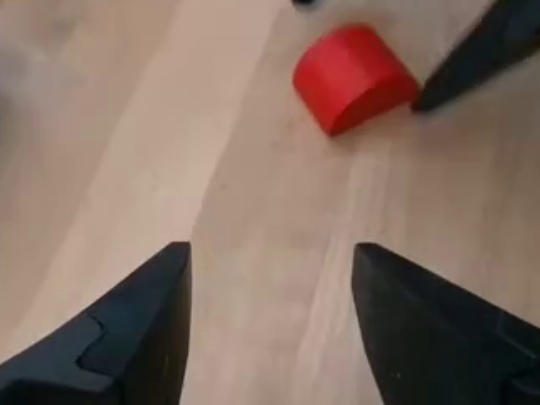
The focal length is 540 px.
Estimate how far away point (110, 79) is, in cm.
23.5
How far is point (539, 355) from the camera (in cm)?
6.1
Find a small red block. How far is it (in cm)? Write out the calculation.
Position in the image: (354, 82)
Edges: (308, 108), (393, 51)
Span in pixels = √((393 - 308)² + (108 - 51)²) = 102 px
True span ≈ 3.6 cm
Depth = focal length · true span / span in pixels = 540 · 3.6 / 102 = 19.1 cm
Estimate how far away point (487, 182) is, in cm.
18.2
